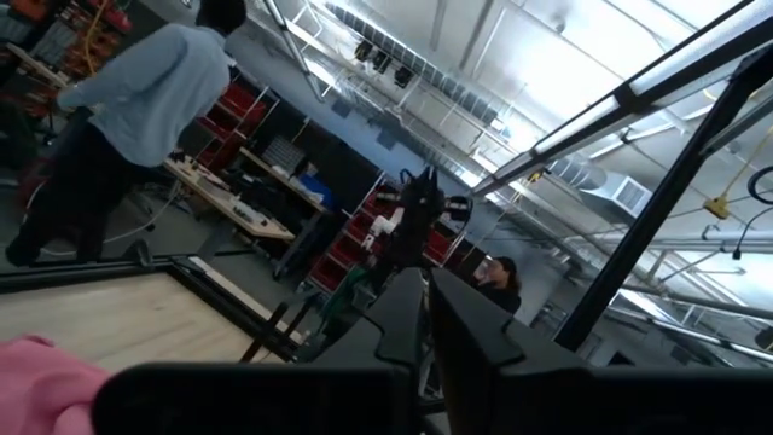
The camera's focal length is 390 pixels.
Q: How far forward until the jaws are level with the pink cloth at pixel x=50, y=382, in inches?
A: Approximately 7.0 in.
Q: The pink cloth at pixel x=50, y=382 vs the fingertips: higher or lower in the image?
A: The pink cloth at pixel x=50, y=382 is lower in the image.
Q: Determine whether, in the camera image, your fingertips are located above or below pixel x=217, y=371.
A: The fingertips appear above pixel x=217, y=371 in the camera image.
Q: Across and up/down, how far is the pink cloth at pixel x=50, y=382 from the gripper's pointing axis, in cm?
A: Shift 31.4 cm to the left and 19.8 cm down.
